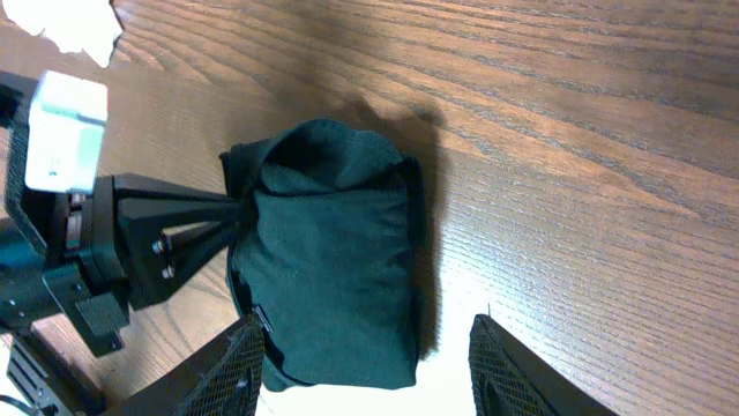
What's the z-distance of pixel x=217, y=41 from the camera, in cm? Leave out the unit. 34.9
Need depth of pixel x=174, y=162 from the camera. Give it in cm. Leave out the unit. 37.5
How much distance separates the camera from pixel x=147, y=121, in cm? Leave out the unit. 39.7
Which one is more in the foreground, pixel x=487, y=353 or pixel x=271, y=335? pixel x=487, y=353
